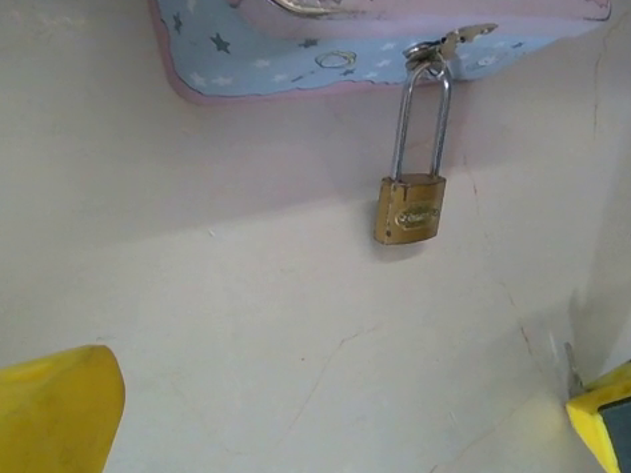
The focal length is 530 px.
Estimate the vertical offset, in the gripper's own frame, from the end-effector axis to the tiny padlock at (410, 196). 24 millimetres down.
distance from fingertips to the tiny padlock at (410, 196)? 116 millimetres.
